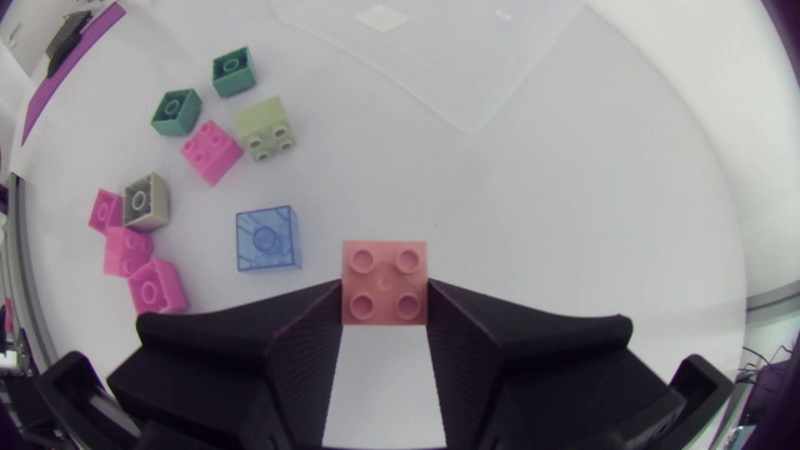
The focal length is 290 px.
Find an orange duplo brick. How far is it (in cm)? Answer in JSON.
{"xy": [384, 278], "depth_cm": 9.8}
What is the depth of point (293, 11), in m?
0.226
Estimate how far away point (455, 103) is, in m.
0.198
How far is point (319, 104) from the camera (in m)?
0.188
